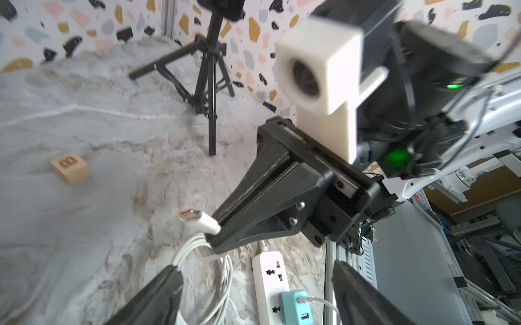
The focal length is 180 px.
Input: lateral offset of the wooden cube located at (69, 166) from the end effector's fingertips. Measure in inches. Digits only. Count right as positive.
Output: -10.7
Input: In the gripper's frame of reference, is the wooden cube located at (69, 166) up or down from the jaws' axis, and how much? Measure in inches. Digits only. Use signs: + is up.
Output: -1.1
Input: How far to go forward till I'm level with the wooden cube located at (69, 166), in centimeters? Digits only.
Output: 17.5
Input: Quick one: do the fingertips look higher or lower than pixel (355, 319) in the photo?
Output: higher
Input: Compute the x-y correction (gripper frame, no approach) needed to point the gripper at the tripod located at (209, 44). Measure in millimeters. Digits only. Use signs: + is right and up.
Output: (-98, 133)
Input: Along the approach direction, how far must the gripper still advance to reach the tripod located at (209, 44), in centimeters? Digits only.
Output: 37.9
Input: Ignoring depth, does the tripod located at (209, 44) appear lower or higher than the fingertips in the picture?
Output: higher
